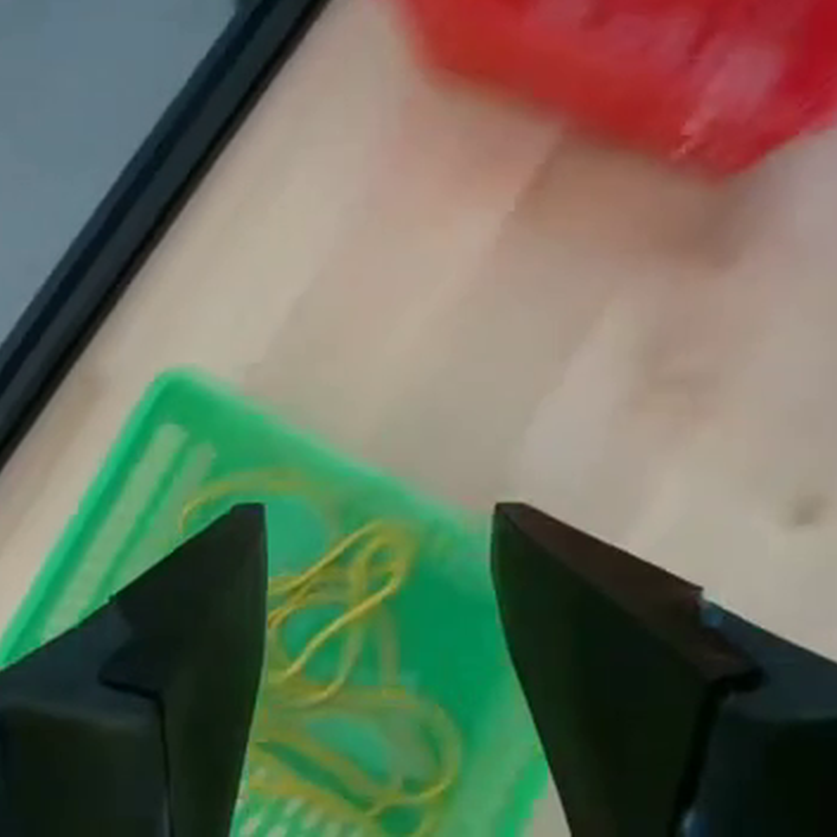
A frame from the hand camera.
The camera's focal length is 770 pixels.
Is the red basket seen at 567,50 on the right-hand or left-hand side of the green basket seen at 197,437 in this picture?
right
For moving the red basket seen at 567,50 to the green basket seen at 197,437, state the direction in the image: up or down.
down
